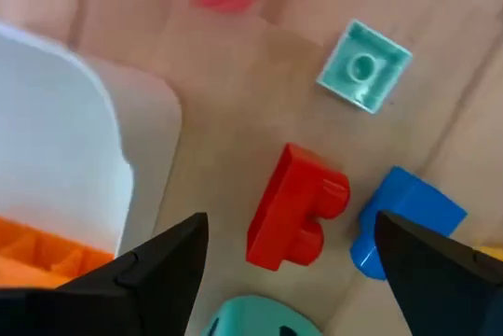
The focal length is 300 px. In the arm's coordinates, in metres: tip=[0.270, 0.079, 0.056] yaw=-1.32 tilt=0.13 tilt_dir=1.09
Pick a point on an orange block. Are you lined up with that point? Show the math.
Orange block: at (21, 246)
Going straight down, the gripper lands at: (294, 188)
Offset right in the picture: about -0.169 m
Offset up in the picture: about -0.047 m
Picture right, in the arm's axes = (cos(yaw), sin(yaw)) = (cos(-1.32), sin(-1.32)) = (0.248, -0.969)
Picture up, in the arm's axes = (-sin(yaw), cos(yaw)) = (0.969, 0.248)
Move = offset right * picture right + offset up * picture up = -0.169 * (0.248, -0.969) + (-0.047) * (0.969, 0.248) = (-0.087, 0.152) m
New position = tip + move = (0.270, 0.079) + (-0.087, 0.152) = (0.183, 0.231) m
Length of the move = sqrt((-0.087)^2 + 0.152^2) = 0.175 m
Lined up (within 0.02 m)? 0.175 >= 0.02, so no
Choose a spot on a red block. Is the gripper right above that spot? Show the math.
Red block: at (296, 210)
Going straight down, the gripper lands at: (294, 188)
Offset right in the picture: about 0.001 m
Offset up in the picture: about -0.012 m
Picture right, in the arm's axes = (cos(yaw), sin(yaw)) = (cos(-1.32), sin(-1.32)) = (0.248, -0.969)
Picture up, in the arm's axes = (-sin(yaw), cos(yaw)) = (0.969, 0.248)
Move = offset right * picture right + offset up * picture up = 0.001 * (0.248, -0.969) + (-0.012) * (0.969, 0.248) = (-0.011, -0.004) m
New position = tip + move = (0.270, 0.079) + (-0.011, -0.004) = (0.259, 0.075) m
Length of the move = sqrt((-0.011)^2 + (-0.004)^2) = 0.012 m
Lined up (within 0.02 m)? 0.012 < 0.02, so yes
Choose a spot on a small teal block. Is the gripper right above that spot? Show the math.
Small teal block: at (365, 65)
Going straight down, the gripper lands at: (294, 188)
Offset right in the picture: about 0.031 m
Offset up in the picture: about 0.058 m
Picture right, in the arm's axes = (cos(yaw), sin(yaw)) = (cos(-1.32), sin(-1.32)) = (0.248, -0.969)
Picture up, in the arm's axes = (-sin(yaw), cos(yaw)) = (0.969, 0.248)
Move = offset right * picture right + offset up * picture up = 0.031 * (0.248, -0.969) + 0.058 * (0.969, 0.248) = (0.064, -0.016) m
New position = tip + move = (0.270, 0.079) + (0.064, -0.016) = (0.334, 0.063) m
Length of the move = sqrt(0.064^2 + (-0.016)^2) = 0.066 m
Lined up (within 0.02 m)? 0.066 >= 0.02, so no
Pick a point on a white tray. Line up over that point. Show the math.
White tray: at (41, 140)
Going straight down, the gripper lands at: (294, 188)
Offset right in the picture: about -0.161 m
Offset up in the picture: about 0.017 m
Picture right, in the arm's axes = (cos(yaw), sin(yaw)) = (cos(-1.32), sin(-1.32)) = (0.248, -0.969)
Picture up, in the arm's axes = (-sin(yaw), cos(yaw)) = (0.969, 0.248)
Move = offset right * picture right + offset up * picture up = -0.161 * (0.248, -0.969) + 0.017 * (0.969, 0.248) = (-0.023, 0.160) m
New position = tip + move = (0.270, 0.079) + (-0.023, 0.160) = (0.247, 0.239) m
Length of the move = sqrt((-0.023)^2 + 0.160^2) = 0.162 m
Lined up before the move (within 0.02 m)? 0.162 >= 0.02, so no
